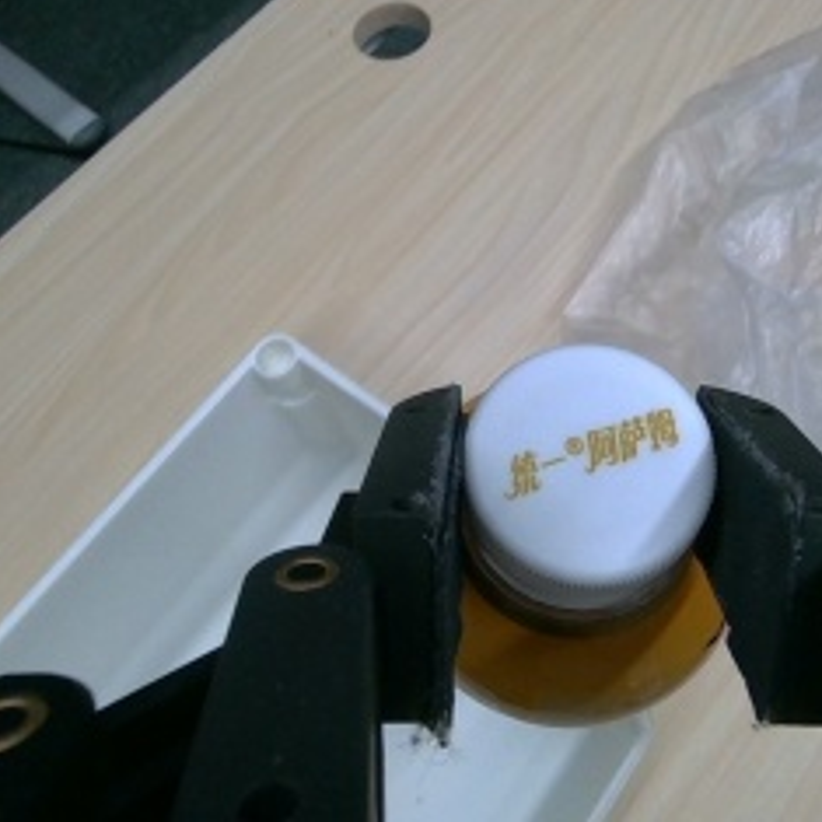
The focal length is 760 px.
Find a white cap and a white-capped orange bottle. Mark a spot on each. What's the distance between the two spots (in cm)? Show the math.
White cap: at (589, 470), depth ~ 8.9 cm
White-capped orange bottle: at (592, 620), depth ~ 9.5 cm
Difference in the image plane ~ 1.9 cm
Depth difference = 9.5 - 8.9 = 0.6 cm
Total distance = sqrt(difference in the image plane**2 + depth difference**2) = sqrt(1.9**2 + 0.6**2) = 2.0 cm
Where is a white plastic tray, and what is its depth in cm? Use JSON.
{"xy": [229, 498], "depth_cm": 33.3}
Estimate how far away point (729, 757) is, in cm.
30.6
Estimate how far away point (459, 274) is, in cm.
40.3
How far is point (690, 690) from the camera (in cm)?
31.7
